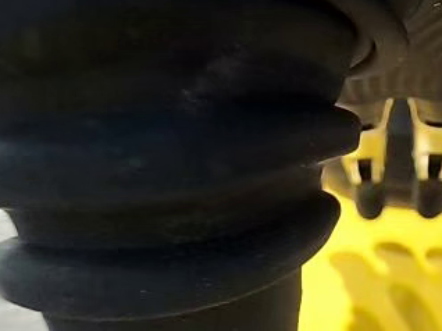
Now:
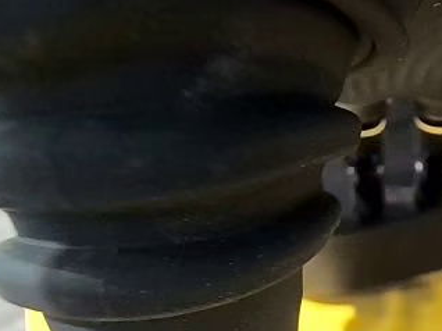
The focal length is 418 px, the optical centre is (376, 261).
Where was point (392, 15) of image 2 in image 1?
on the gripper
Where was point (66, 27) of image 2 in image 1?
on the gripper
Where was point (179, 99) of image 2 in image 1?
on the gripper
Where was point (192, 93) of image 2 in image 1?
on the gripper
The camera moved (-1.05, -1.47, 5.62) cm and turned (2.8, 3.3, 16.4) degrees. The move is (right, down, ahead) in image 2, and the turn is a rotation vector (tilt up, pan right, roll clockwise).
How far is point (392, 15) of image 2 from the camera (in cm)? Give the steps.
Match in image 1: it moves with the camera, so can't triangulate
Depth by eye ≈ 6.4 cm
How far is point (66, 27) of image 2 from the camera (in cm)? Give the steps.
Match in image 1: it moves with the camera, so can't triangulate
Depth by eye ≈ 3.6 cm
